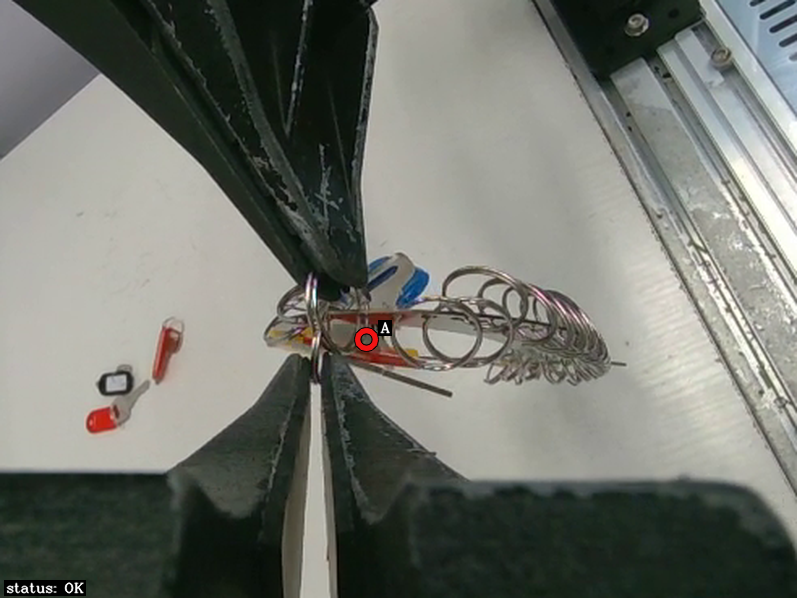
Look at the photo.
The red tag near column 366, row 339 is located 2cm from the end effector's fingertips.
